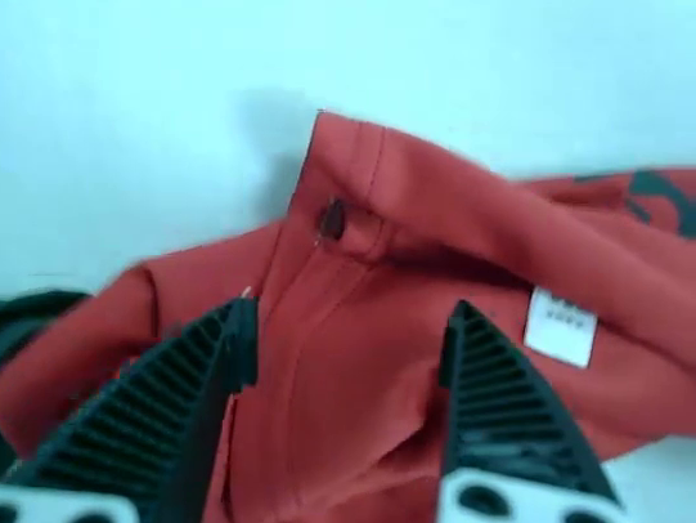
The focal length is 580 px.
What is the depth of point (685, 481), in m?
0.18
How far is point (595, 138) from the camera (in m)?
0.18
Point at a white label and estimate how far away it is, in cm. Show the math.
Position in the image: (555, 326)
Edges: (528, 316), (593, 340)
Size in the image = sqrt((593 - 528)^2 + (340 - 316)^2) = 69 px
Actual size: about 1.9 cm
Depth = focal length * actual size / size in the image = 580 * 1.9 / 69 = 16.0 cm
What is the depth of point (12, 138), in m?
0.19
